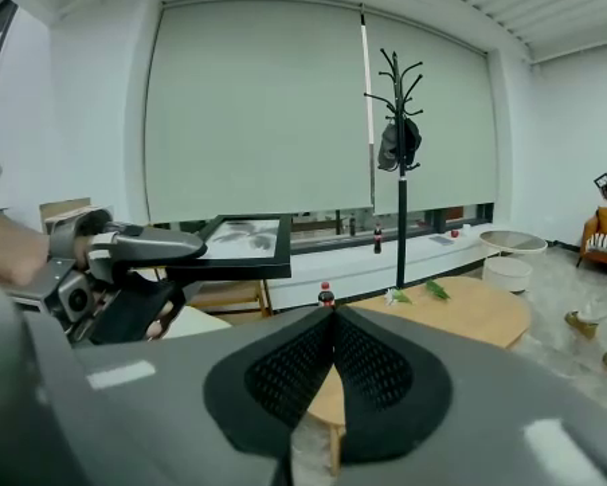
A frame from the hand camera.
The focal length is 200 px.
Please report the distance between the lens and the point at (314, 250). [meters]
1.731 m

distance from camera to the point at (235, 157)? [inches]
53.8 in

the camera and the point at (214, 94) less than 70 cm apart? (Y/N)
N

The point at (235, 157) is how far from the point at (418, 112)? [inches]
49.5 in

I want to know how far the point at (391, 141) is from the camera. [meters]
1.016 m

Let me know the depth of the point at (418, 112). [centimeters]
89.8 cm

